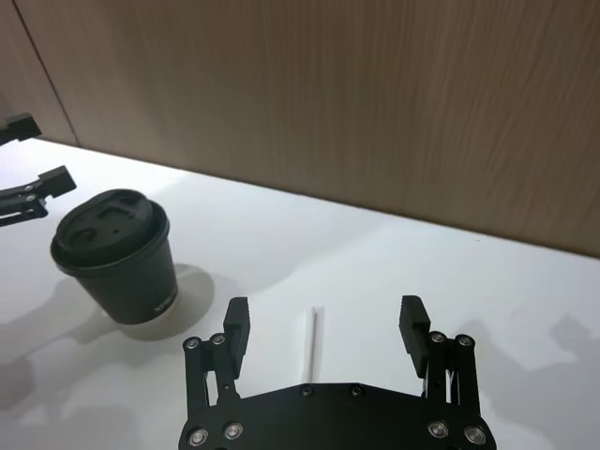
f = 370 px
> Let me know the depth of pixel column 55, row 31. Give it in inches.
19.7 inches
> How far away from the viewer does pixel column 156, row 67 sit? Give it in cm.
46.6 centimetres
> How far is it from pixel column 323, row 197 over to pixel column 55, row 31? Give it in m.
0.432 metres
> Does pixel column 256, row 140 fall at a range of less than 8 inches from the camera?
no
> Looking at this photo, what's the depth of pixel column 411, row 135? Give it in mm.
382 millimetres
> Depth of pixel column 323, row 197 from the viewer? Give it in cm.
48.4 centimetres
